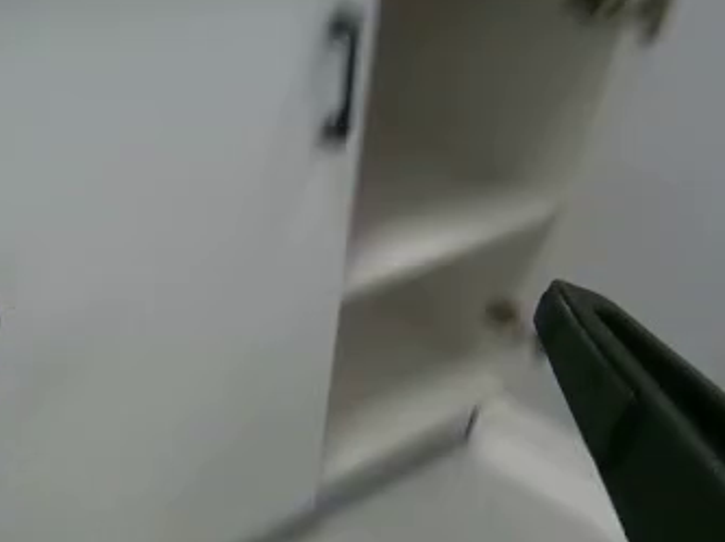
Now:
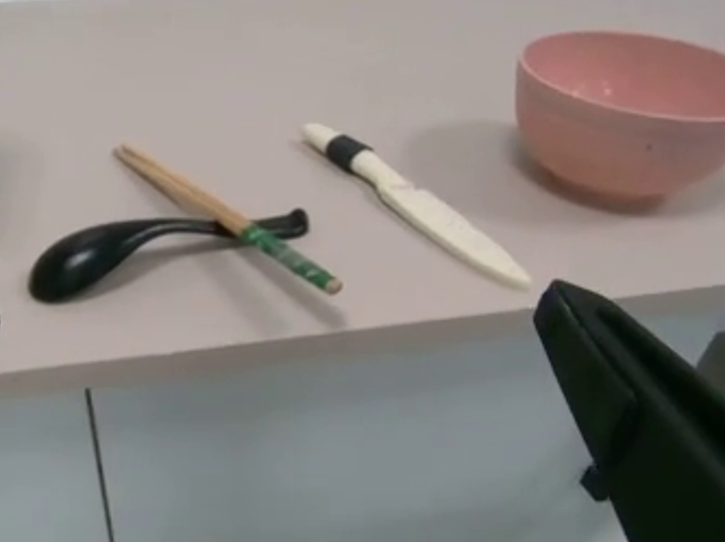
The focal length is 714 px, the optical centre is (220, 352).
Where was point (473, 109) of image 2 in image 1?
out of view
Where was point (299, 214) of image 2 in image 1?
out of view
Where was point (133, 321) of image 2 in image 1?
out of view
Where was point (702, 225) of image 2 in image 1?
out of view
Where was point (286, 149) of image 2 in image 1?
out of view
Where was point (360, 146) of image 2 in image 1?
out of view
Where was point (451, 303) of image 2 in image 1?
out of view
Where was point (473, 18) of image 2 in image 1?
out of view
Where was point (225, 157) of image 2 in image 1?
out of view
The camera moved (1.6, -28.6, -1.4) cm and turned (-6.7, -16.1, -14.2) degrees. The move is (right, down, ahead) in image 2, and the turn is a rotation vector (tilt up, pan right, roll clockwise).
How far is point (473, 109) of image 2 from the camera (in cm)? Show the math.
In image 1: out of view, so can't triangulate
Depth by eye ≈ 55.4 cm
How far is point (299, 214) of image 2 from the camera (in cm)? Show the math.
In image 1: out of view, so can't triangulate
Depth by eye ≈ 41.5 cm
